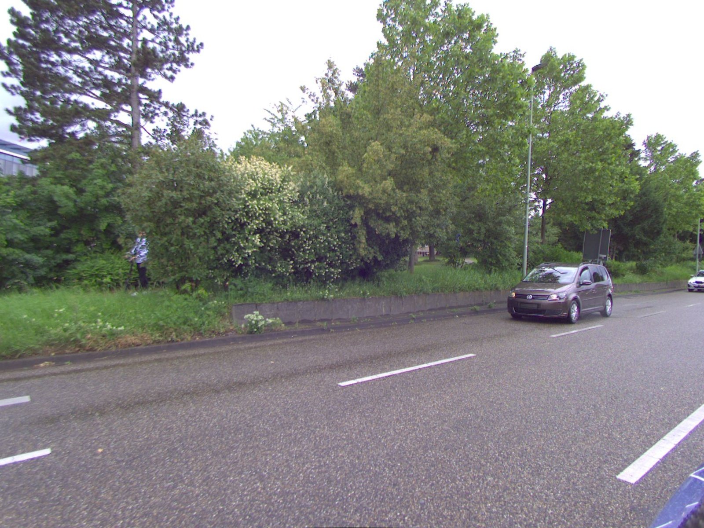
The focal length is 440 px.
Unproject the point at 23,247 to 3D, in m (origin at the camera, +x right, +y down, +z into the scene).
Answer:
(-10.49, -0.51, 14.01)

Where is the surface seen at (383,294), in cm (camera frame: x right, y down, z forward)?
(83, 77, 1162)

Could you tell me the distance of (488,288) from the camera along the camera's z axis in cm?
1491

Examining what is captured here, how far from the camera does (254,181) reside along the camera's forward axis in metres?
9.75

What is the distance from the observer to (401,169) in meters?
11.9

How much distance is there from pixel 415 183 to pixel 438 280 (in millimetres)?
3431

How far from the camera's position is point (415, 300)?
40.5 ft

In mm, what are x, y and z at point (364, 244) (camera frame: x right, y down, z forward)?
(344, -515, 12246)

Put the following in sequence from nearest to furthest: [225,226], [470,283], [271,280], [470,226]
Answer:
[225,226], [271,280], [470,283], [470,226]

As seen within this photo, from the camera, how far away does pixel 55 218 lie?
1511cm

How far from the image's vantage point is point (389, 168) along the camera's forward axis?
11.9 metres

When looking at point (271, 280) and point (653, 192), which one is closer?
point (271, 280)

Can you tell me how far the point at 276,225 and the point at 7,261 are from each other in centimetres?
951

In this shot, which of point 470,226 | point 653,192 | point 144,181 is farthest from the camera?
point 653,192

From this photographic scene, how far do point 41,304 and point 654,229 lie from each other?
32745mm

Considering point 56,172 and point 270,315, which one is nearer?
point 270,315

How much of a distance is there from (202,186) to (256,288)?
2.29m

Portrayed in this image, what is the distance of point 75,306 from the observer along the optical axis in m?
7.54

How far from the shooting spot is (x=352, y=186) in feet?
35.4

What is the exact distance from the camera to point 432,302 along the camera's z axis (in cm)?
1285

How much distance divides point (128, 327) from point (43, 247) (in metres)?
12.9

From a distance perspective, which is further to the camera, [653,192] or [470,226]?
[653,192]

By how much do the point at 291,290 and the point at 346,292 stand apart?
1.44 meters
